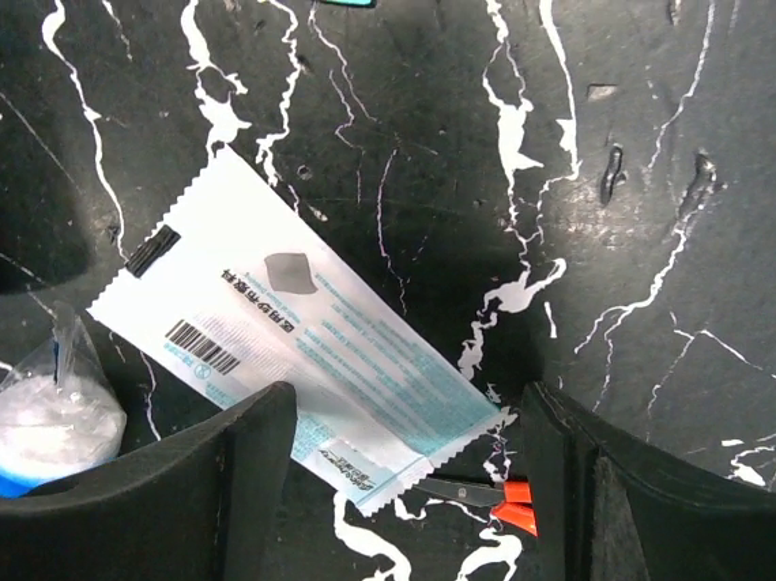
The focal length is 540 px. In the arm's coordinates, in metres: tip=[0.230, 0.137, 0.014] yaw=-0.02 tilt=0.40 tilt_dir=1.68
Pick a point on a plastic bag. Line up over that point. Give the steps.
Plastic bag: at (61, 415)
Where the gripper would land: (408, 388)
Gap right in the picture ≈ -0.082 m
Gap up in the picture ≈ 0.005 m (measured in the arm's xy plane; from this camera angle, the point appears below the landing spot)
Picture right, in the arm's axes = (cos(yaw), sin(yaw)) = (cos(-0.02), sin(-0.02)) = (1.000, -0.020)
Picture up, in the arm's axes = (-sin(yaw), cos(yaw)) = (0.020, 1.000)
Move = gap right × picture right + gap up × picture up = -0.082 × (1.000, -0.020) + 0.005 × (0.020, 1.000) = (-0.082, 0.007) m
Goal = tip + move = (0.230, 0.137) + (-0.082, 0.007) = (0.148, 0.144) m
Length of the move = √((-0.082)² + 0.007²) = 0.082 m
Lined up to begin with (within 0.02 m)? 0.082 ≥ 0.02, so no
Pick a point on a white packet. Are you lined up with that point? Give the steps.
White packet: at (237, 300)
Where the gripper would land: (408, 388)
Gap right in the picture ≈ -0.044 m
Gap up in the picture ≈ 0.027 m
Picture right, in the arm's axes = (cos(yaw), sin(yaw)) = (cos(-0.02), sin(-0.02)) = (1.000, -0.020)
Picture up, in the arm's axes = (-sin(yaw), cos(yaw)) = (0.020, 1.000)
Move = gap right × picture right + gap up × picture up = -0.044 × (1.000, -0.020) + 0.027 × (0.020, 1.000) = (-0.043, 0.028) m
Goal = tip + move = (0.230, 0.137) + (-0.043, 0.028) = (0.187, 0.165) m
Length of the move = √((-0.043)² + 0.028²) = 0.051 m
Lined up (within 0.02 m)? 0.051 ≥ 0.02, so no
